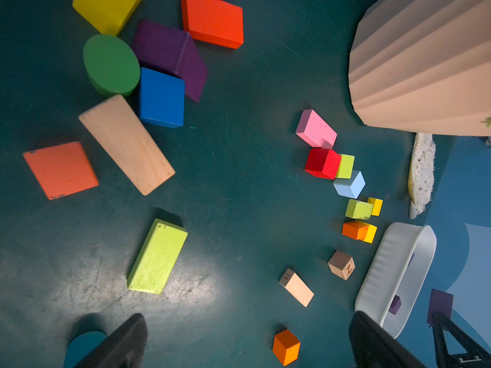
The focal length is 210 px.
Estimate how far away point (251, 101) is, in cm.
21.6
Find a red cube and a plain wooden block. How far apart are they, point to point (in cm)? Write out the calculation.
Red cube: at (324, 160), depth ≈ 25.7 cm
Plain wooden block: at (111, 121), depth ≈ 13.4 cm
Gap in the image plane ≈ 18.4 cm
Depth gap = 25.7 − 13.4 = 12.3 cm
Distance = √(gap in the image plane² + depth gap²) = √(18.4² + 12.3²) = 22.1 cm
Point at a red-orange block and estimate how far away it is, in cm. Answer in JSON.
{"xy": [60, 164], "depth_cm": 13.5}
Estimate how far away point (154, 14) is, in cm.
15.8
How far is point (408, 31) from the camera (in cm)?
20.9
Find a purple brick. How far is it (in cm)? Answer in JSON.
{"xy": [164, 47], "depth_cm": 14.9}
